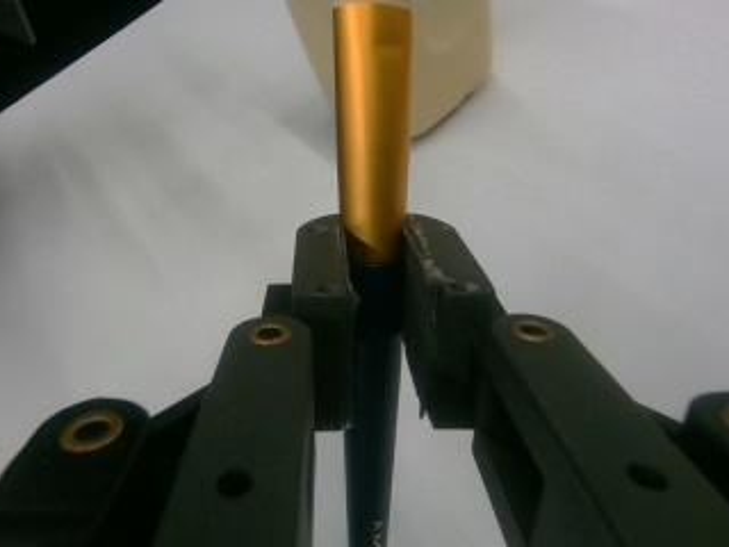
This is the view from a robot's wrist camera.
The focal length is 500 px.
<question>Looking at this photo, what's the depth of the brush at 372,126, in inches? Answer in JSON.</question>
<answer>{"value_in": 3.3}</answer>
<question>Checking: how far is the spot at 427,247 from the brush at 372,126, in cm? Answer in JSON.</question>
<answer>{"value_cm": 2.4}</answer>
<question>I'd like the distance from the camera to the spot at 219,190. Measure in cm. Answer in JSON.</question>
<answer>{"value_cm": 31.3}</answer>
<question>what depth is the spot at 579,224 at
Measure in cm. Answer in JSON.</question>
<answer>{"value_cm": 23.2}</answer>
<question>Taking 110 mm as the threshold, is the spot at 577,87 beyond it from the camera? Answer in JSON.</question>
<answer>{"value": true}</answer>
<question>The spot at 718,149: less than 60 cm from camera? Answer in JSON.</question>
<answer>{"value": true}</answer>
